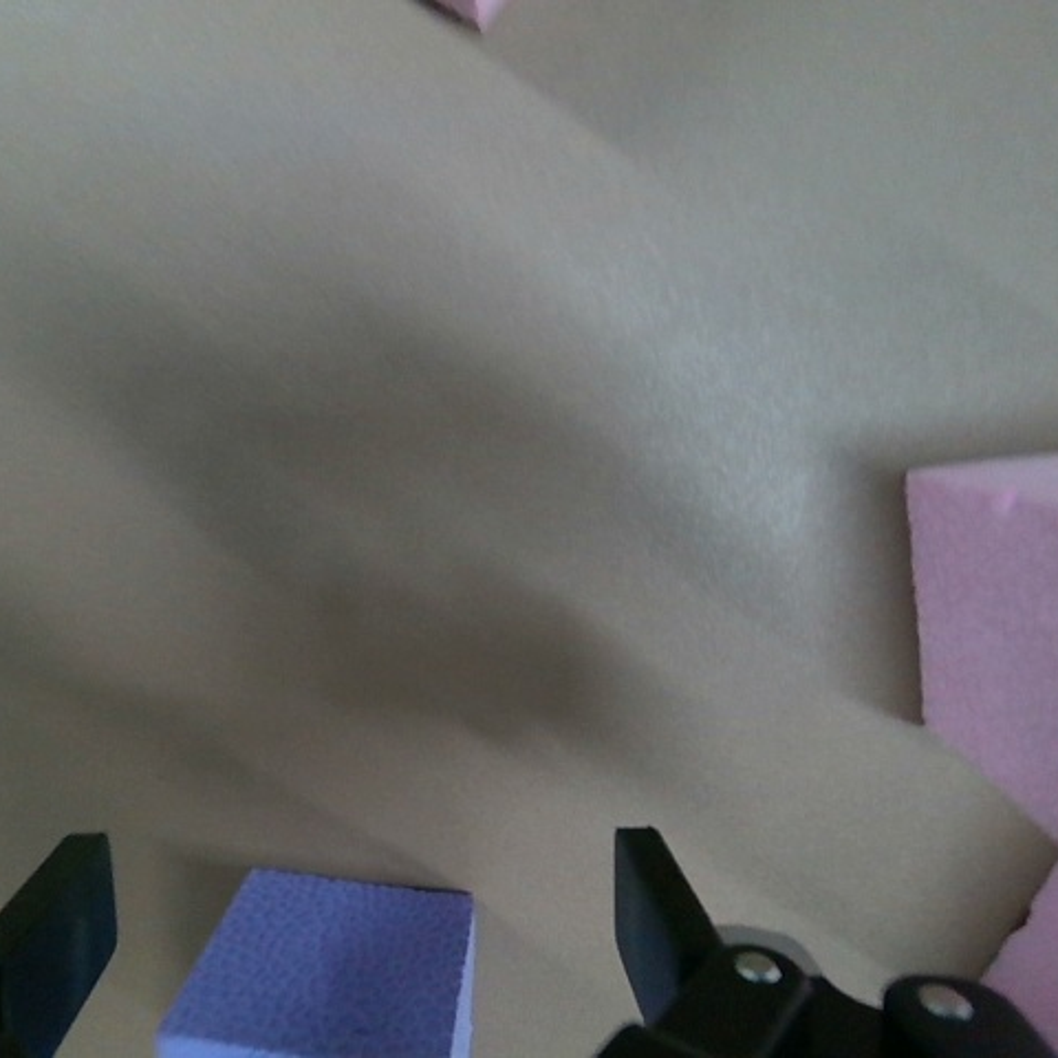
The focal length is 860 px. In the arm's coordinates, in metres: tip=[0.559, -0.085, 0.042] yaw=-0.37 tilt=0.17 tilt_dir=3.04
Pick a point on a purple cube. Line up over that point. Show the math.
Purple cube: at (331, 973)
Spot straight below the gripper: (406, 745)
Error right in the picture ≈ -0.010 m
Error up in the picture ≈ -0.035 m
Picture right, in the arm's axes = (cos(yaw), sin(yaw)) = (cos(-0.37), sin(-0.37)) = (0.932, -0.362)
Picture up, in the arm's axes = (-sin(yaw), cos(yaw)) = (0.362, 0.932)
Move = error right * picture right + error up * picture up = -0.010 * (0.932, -0.362) + (-0.035) * (0.362, 0.932) = (-0.022, -0.029) m
New position = tip + move = (0.559, -0.085) + (-0.022, -0.029) = (0.537, -0.114) m
Distance to move = sqrt((-0.022)^2 + (-0.029)^2) = 0.036 m
Already lined up (within 0.02 m)? 0.036 >= 0.02, so no
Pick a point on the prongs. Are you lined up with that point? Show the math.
Prongs: at (67, 915)
Spot straight below the gripper: (406, 745)
Error right in the picture ≈ -0.037 m
Error up in the picture ≈ 0.008 m, ignoring height (the point only appears below the landing spot because of the viewpoint)
Picture right, in the arm's axes = (cos(yaw), sin(yaw)) = (cos(-0.37), sin(-0.37)) = (0.932, -0.362)
Picture up, in the arm's axes = (-sin(yaw), cos(yaw)) = (0.362, 0.932)
Move = error right * picture right + error up * picture up = -0.037 * (0.932, -0.362) + 0.008 * (0.362, 0.932) = (-0.032, 0.021) m
New position = tip + move = (0.559, -0.085) + (-0.032, 0.021) = (0.527, -0.064) m
Distance to move = sqrt((-0.032)^2 + 0.021^2) = 0.038 m
Lined up (within 0.02 m)? 0.038 >= 0.02, so no
